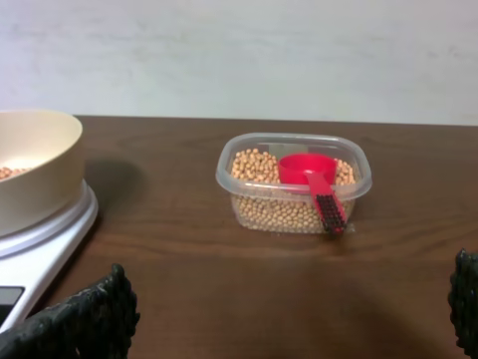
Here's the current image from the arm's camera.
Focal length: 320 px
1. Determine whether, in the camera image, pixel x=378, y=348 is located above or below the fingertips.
below
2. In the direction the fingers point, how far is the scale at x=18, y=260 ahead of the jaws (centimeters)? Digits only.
15.0
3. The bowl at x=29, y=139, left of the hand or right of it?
left
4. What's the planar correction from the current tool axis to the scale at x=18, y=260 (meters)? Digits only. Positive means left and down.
(0.232, 0.110)
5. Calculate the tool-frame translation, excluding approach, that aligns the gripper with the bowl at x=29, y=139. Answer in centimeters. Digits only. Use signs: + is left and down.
(28.6, 3.8)
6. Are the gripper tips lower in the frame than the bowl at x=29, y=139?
yes
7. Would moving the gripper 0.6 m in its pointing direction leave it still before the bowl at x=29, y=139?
no
